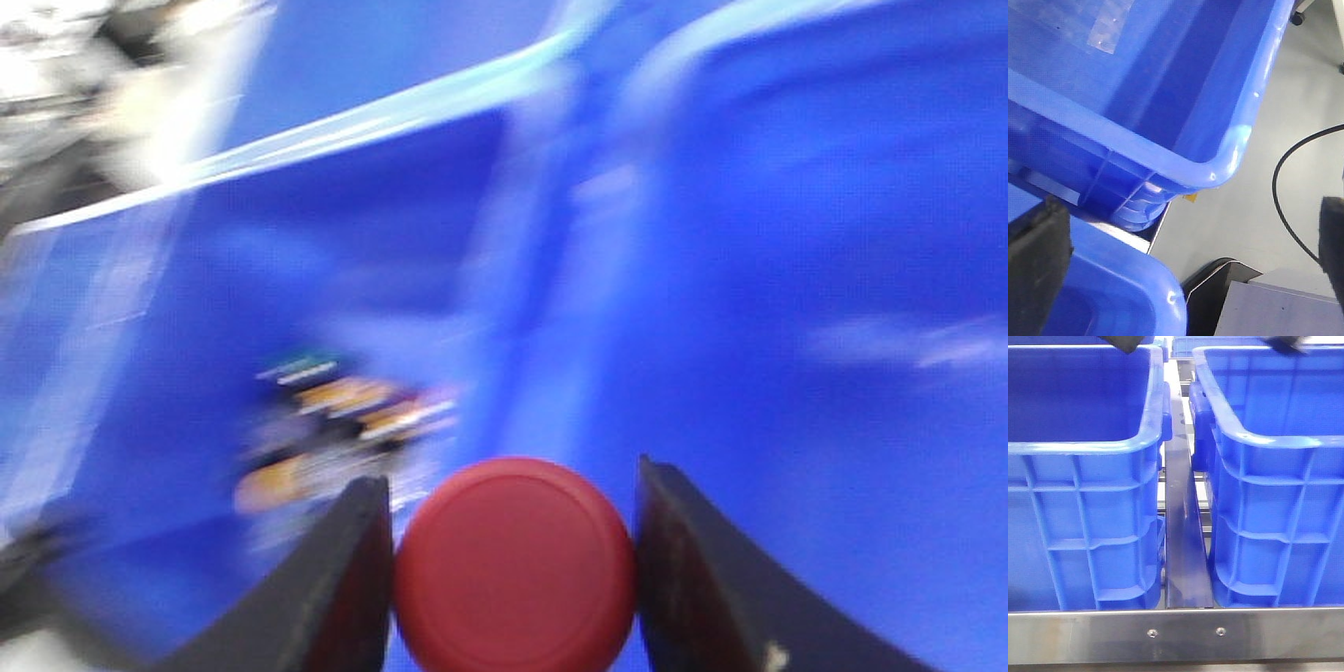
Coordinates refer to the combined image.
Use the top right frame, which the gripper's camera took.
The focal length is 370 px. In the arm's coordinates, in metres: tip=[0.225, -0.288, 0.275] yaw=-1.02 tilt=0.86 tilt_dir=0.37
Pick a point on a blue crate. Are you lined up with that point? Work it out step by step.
Blue crate: at (1221, 162)
Spot straight below the gripper: (1154, 277)
Gap right in the picture ≈ 0.034 m
Gap up in the picture ≈ 0.063 m
Picture right, in the arm's axes = (cos(yaw), sin(yaw)) = (cos(-1.02), sin(-1.02)) = (0.523, -0.852)
Picture up, in the arm's axes = (-sin(yaw), cos(yaw)) = (0.852, 0.523)
Move = gap right × picture right + gap up × picture up = 0.034 × (0.523, -0.852) + 0.063 × (0.852, 0.523) = (0.071, 0.004) m
Goal = tip + move = (0.225, -0.288) + (0.071, 0.004) = (0.296, -0.284) m
Distance to move = √(0.071² + 0.004²) = 0.071 m
Lined up (within 0.02 m)? 0.071 ≥ 0.02, so no
